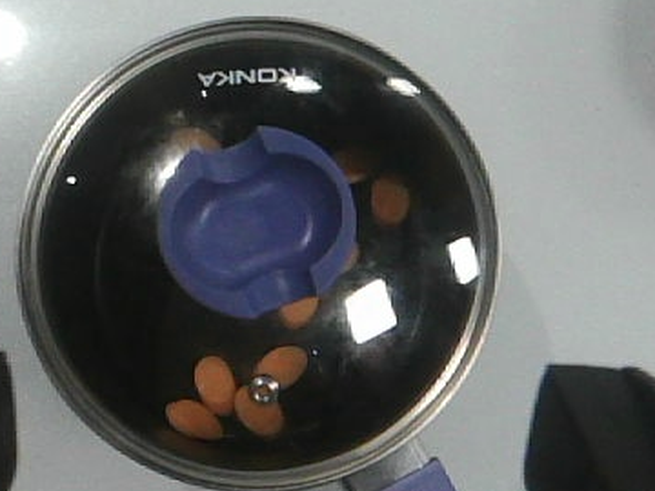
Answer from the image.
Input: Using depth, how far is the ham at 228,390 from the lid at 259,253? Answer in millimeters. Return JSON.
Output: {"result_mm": 59}
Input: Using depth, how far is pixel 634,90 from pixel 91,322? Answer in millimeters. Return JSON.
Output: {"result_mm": 265}
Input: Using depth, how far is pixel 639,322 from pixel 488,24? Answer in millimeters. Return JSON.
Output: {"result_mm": 151}
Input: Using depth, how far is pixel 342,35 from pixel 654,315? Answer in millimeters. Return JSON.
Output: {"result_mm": 190}
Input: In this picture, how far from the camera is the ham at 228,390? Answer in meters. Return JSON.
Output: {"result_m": 0.307}
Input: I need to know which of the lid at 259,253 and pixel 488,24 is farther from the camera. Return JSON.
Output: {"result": "pixel 488,24"}
